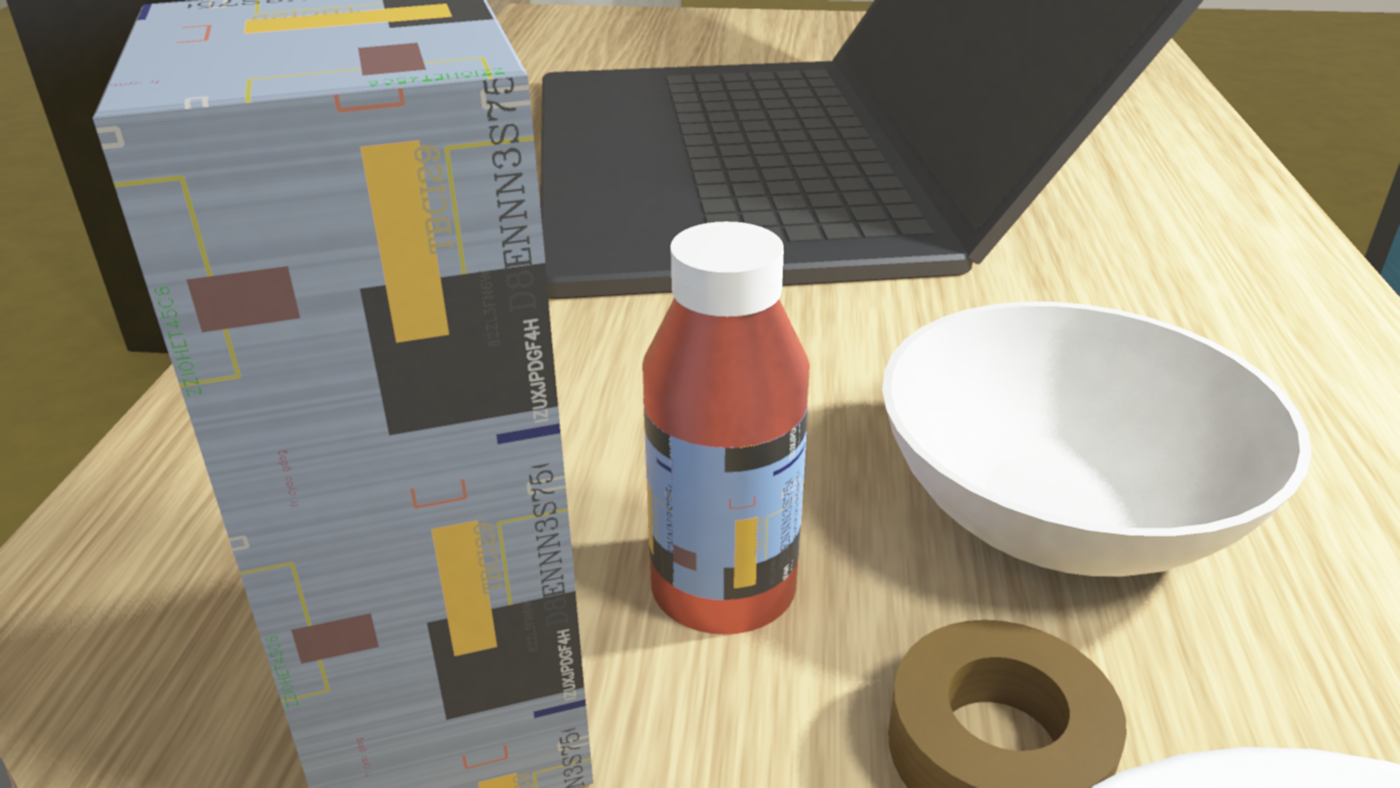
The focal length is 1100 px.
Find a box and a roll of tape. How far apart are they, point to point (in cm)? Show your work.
Box: at (367, 369), depth ~ 21.0 cm
Roll of tape: at (1013, 681), depth ~ 31.3 cm
Offset across the image ~ 17.6 cm
Depth offset = 31.3 - 21.0 = 10.3 cm
Straight-line distance = sqrt(offset across the image**2 + depth offset**2) = sqrt(17.6**2 + 10.3**2) = 20.4 cm
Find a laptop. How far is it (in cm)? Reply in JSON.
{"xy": [838, 142], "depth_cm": 65.2}
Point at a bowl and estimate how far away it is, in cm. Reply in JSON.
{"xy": [1092, 435], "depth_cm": 41.6}
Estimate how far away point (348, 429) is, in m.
0.216
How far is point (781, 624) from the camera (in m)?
0.346
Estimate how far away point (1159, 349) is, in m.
0.409
